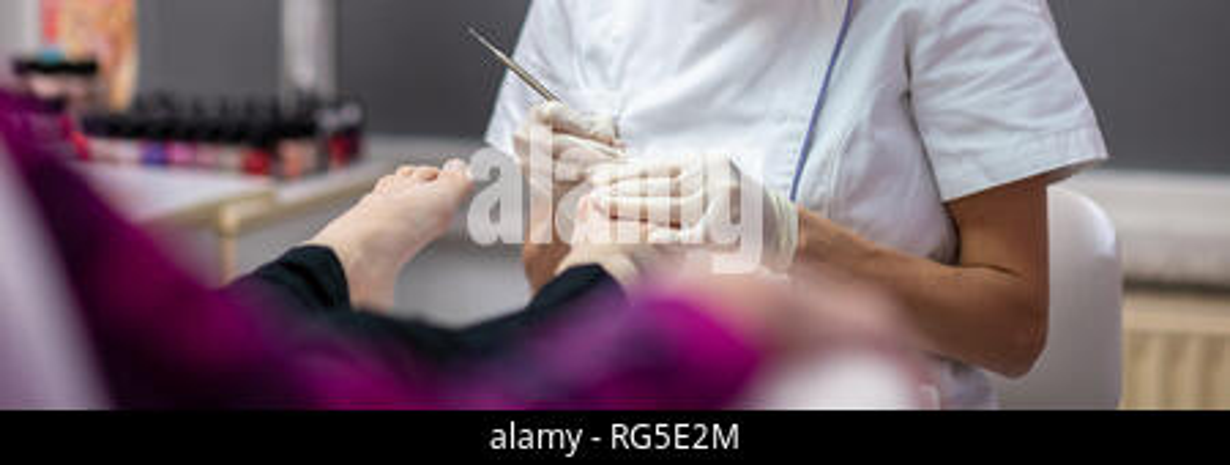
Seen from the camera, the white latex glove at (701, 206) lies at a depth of 1.5 meters.
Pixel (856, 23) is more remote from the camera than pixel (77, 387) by 1.0 meters.
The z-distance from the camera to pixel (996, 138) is 1.9 meters.
